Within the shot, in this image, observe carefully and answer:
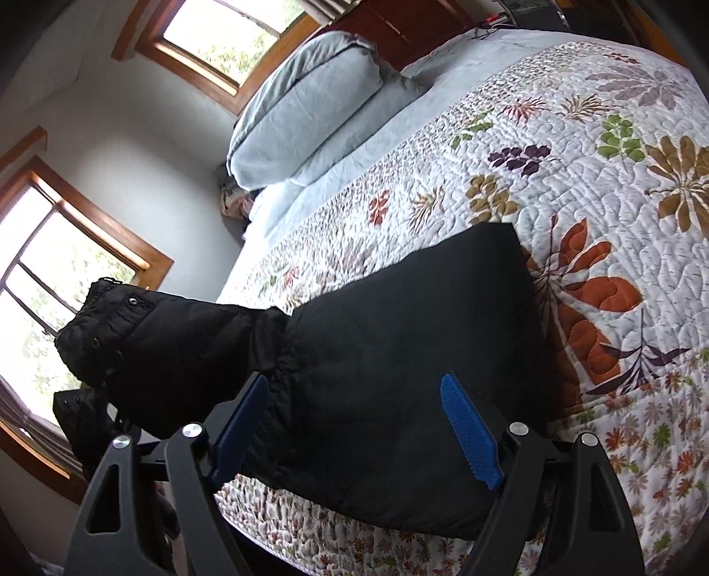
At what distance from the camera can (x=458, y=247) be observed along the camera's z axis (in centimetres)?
18.8

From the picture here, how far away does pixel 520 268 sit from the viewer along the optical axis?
159 millimetres

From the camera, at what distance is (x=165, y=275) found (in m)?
1.50

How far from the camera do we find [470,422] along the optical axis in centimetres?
8.2

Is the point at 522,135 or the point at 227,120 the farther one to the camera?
the point at 227,120

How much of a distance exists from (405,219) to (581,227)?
26.5cm

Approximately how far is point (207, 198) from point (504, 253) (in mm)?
2372

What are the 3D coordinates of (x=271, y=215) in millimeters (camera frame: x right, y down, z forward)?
(-354, -372, 1093)

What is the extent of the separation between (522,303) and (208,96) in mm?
2481

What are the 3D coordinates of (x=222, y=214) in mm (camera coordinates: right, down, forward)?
(-1104, -730, 2015)

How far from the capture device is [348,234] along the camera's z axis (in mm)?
532

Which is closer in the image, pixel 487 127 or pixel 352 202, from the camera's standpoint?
pixel 487 127

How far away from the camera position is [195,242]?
175.2 cm

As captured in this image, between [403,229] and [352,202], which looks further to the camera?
[352,202]

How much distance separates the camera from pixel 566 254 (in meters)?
0.16

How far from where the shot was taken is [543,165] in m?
0.21

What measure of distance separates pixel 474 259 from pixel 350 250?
0.33 metres
